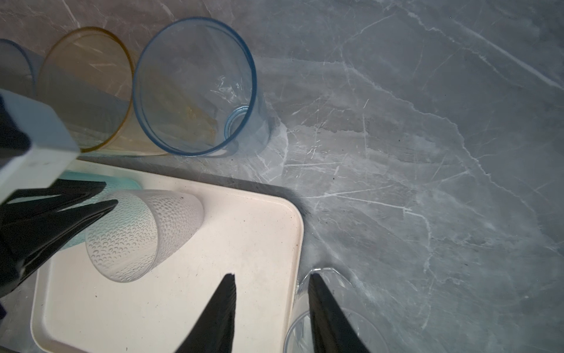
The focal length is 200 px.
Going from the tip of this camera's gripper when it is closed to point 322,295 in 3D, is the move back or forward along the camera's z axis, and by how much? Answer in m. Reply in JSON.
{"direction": "back", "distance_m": 0.017}

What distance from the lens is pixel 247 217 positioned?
25.8 cm

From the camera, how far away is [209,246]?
266 millimetres

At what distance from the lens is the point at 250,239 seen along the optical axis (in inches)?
10.11

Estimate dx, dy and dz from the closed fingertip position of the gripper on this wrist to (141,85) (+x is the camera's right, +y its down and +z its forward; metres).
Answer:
(-0.087, -0.103, 0.036)

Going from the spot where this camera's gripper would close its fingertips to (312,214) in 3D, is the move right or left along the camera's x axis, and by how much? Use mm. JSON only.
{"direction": "right", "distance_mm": 48}

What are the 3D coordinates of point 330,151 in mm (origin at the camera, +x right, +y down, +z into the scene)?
(68, -22, 246)

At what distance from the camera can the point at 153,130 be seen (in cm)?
12.9

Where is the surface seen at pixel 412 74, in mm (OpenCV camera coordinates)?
(162, -106, 234)

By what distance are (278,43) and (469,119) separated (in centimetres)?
24.2

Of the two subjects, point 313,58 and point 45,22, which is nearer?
point 313,58

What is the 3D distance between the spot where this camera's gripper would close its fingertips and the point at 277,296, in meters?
0.18

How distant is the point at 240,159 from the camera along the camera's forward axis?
0.27m

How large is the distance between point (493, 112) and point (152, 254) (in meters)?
0.38

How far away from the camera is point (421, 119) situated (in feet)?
0.76

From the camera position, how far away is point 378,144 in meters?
0.24

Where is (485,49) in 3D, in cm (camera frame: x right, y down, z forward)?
(23.6, -12.7, 22.2)

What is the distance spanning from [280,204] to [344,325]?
0.612 feet

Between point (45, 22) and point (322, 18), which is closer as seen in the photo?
point (322, 18)

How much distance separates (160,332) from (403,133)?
40.1 centimetres

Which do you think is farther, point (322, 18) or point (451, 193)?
point (322, 18)

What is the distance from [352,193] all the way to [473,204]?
12.9 cm

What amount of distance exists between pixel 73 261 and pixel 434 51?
1.849ft

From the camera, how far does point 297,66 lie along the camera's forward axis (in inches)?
10.09

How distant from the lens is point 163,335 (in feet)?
0.90
